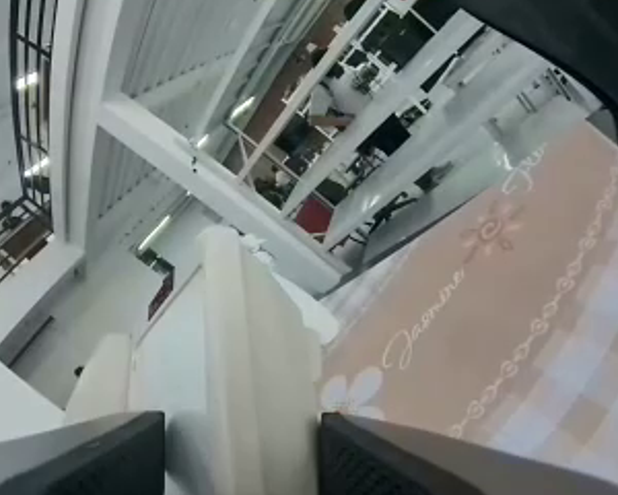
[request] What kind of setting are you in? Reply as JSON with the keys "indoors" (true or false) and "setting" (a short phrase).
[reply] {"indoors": true, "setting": "large open workspace with a high ceiling"}
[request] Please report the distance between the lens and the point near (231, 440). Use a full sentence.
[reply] Looking through the camera, the point near (231, 440) is about 0.07 meters away.
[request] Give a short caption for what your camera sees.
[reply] Tilted view of printed fabric in an open workspace
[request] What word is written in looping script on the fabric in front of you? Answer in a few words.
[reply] Jasmine
